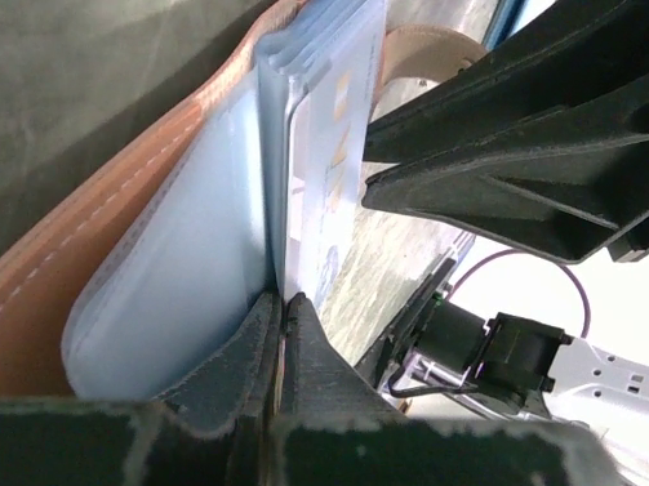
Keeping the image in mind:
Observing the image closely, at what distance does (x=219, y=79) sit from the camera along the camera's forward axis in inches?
4.32

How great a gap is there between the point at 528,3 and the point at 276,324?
29.3 centimetres

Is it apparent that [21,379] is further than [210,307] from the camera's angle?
No

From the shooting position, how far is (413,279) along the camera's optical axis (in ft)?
1.59

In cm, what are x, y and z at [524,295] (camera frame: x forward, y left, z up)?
(82.1, -29.2, -7.8)

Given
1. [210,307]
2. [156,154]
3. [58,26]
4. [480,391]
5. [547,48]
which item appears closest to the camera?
[58,26]

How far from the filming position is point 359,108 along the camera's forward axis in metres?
0.15

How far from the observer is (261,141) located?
122 millimetres

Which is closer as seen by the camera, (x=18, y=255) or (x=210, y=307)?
(x=18, y=255)

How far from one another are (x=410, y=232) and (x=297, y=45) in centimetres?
26.6

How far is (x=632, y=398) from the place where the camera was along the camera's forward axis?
0.45 metres

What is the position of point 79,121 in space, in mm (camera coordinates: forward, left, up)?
(89, 40, 20)

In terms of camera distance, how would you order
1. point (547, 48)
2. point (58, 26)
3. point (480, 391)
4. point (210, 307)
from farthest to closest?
point (480, 391), point (547, 48), point (210, 307), point (58, 26)

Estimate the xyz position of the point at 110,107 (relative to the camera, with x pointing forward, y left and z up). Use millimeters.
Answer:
(94, 36, 23)

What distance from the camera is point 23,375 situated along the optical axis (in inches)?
3.86

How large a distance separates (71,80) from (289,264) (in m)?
0.07

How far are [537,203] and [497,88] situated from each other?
0.134 ft

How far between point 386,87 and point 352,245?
8.3 cm

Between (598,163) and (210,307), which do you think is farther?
(598,163)

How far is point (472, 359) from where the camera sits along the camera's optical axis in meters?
0.54

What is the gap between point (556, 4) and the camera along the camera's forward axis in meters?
0.17

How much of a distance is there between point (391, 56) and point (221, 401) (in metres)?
0.15

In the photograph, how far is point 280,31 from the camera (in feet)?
0.39
